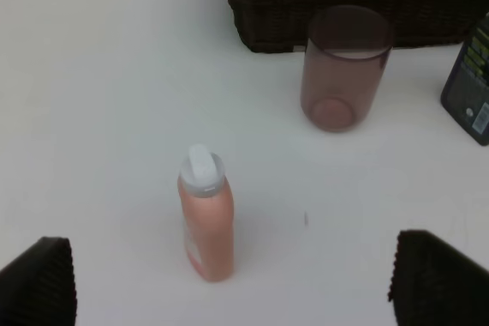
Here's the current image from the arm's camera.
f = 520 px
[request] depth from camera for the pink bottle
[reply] 311 mm
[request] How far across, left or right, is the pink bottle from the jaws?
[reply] Left 12 mm
